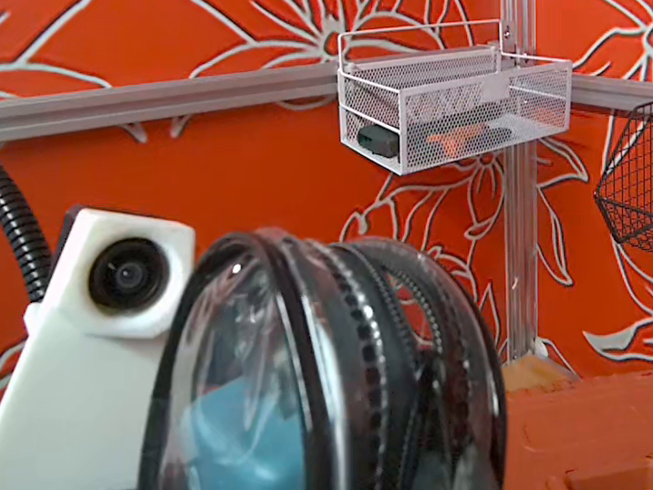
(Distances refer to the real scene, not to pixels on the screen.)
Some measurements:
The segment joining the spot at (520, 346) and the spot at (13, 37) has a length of seventy-seven centimetres.
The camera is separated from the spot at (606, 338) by eighty-three centimetres.
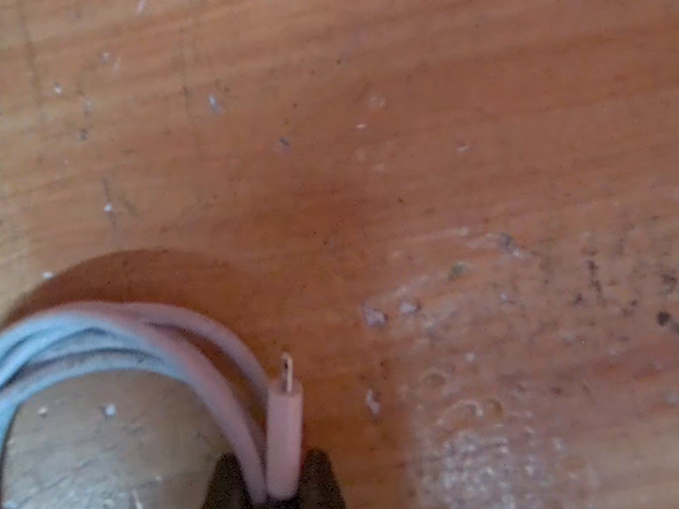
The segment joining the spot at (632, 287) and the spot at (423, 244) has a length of four centimetres.
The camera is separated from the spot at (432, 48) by ten centimetres.
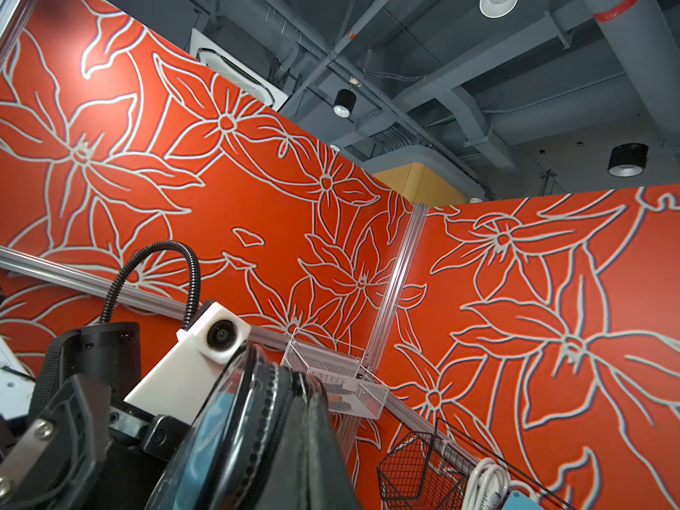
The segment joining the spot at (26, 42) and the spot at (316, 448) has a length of eighty-one centimetres.
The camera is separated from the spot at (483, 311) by seventy centimetres.
